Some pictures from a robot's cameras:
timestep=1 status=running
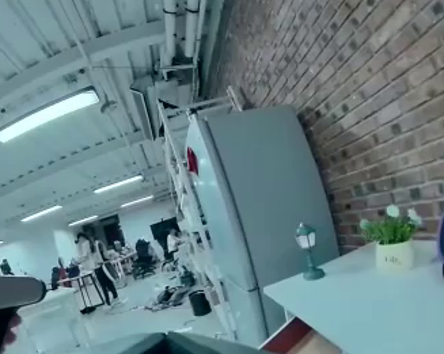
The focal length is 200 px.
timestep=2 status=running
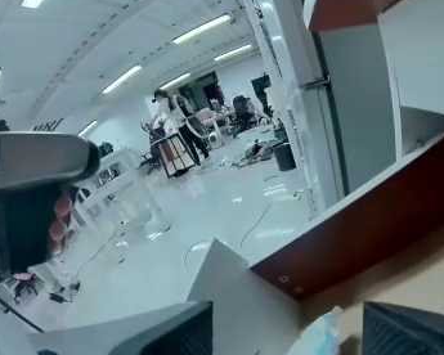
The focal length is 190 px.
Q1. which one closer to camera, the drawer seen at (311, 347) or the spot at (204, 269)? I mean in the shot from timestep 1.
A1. The drawer seen at (311, 347) is closest.

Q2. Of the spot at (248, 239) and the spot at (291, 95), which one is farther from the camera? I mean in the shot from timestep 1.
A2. Probably the spot at (291, 95).

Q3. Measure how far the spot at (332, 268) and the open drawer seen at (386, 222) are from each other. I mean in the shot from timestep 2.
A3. Just about 8 centimeters.

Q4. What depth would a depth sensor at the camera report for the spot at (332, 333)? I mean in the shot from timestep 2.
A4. The spot at (332, 333) sits about 11 centimeters away.

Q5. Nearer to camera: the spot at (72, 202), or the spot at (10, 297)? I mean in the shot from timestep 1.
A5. the spot at (10, 297)

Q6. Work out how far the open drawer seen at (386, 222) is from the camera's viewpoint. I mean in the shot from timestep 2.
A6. I'd say 14 centimeters.

